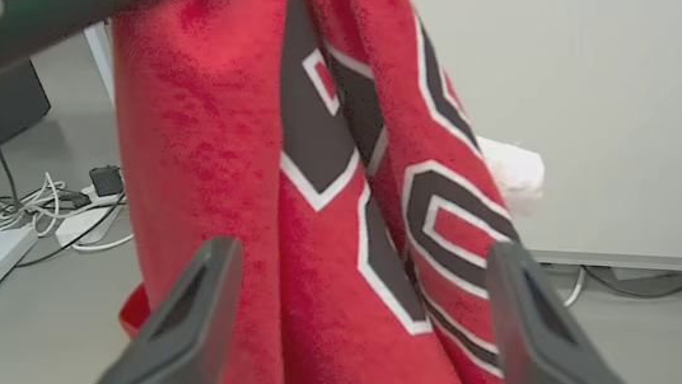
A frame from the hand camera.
Tell me how much more distant the spot at (12, 315) is than the spot at (476, 85).
Answer:
14 inches
Depth-wise, which is further back, the spot at (668, 364) or the spot at (266, 328)?
Answer:
The spot at (668, 364)
What's the camera's distance to the spot at (210, 271)?
Answer:
4 inches
Depth reading at the spot at (341, 171)?
Answer:
5 inches
Between the spot at (619, 237) and the spot at (210, 271), what's the distance?
Answer:
31 inches
